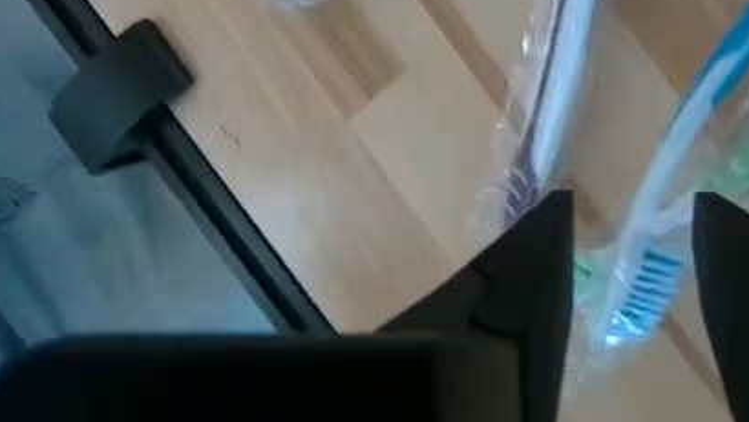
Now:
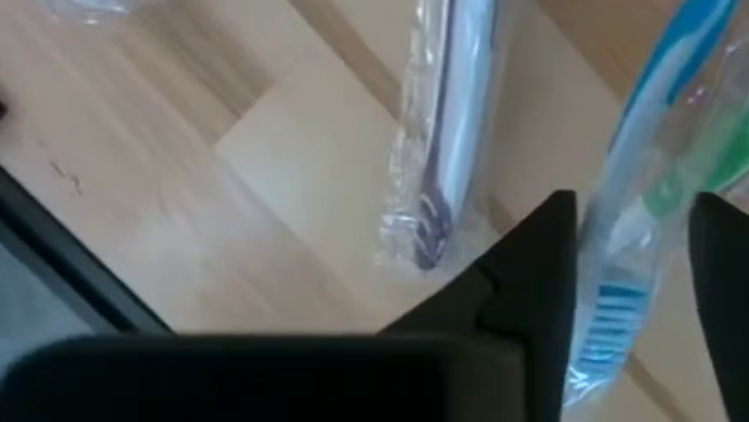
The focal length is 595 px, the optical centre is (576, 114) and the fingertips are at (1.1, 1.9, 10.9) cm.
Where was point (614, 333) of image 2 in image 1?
[654, 293]
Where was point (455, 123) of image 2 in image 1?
[551, 108]
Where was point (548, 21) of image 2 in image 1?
[629, 32]
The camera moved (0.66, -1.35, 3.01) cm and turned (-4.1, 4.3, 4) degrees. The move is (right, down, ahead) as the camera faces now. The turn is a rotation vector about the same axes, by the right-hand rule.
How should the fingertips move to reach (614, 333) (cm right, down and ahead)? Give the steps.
Match in image 1: (654, 293)
Lens distortion: small
Without the rotation = (654, 293) rotated by (4.1, -4.3, -4) degrees = (618, 242)
Parallax in y = 242 - 333 = -91 px
Pixels from centre = 242 - 114 = 128 px
Depth = (focal length * move down - pixels from centre * move ahead) / parallax = (595 * (-1.35) - 128 * 3.01) / (-91) = (-803.25 - 385.28) / (-91) = -1188.53 / (-91) = 13.1 cm
Right of the camera = (x - centre x) * depth / focal length = (614 - 576) * 13.1 / 595 = 0.8 cm
Down from the camera = (y - centre y) * depth / focal length = (333 - 114) * 13.1 / 595 = 4.8 cm
Offset = (right, down, depth) - fingertips = (0.8, 4.8, 13.1) - (1.1, 1.9, 10.9) = (-0.3, 2.9, 2.2) cm
Is that point where the fingertips would close? no
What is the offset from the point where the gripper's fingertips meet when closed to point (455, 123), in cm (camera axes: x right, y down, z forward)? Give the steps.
Match in image 1: (551, 108)
Lens distortion: small
Without the rotation = (551, 108) rotated by (4.1, -4.3, -4) degrees = (504, 69)
Parallax in y = 69 - 123 = -54 px
Pixels from centre = 69 - 114 = -45 px
Depth = (focal length * move down - pixels from centre * move ahead) / parallax = (595 * (-1.35) - (-45) * 3.01) / (-54) = (-803.25 - (-135.45)) / (-54) = -667.8 / (-54) = 12.4 cm
Right of the camera = (x - centre x) * depth / focal length = (455 - 576) * 12.4 / 595 = -2.5 cm
Down from the camera = (y - centre y) * depth / focal length = (123 - 114) * 12.4 / 595 = 0.2 cm
Offset = (right, down, depth) - fingertips = (-2.5, 0.2, 12.4) - (1.1, 1.9, 10.9) = (-3.6, -1.7, 1.5) cm
Is that point where the fingertips would close? no
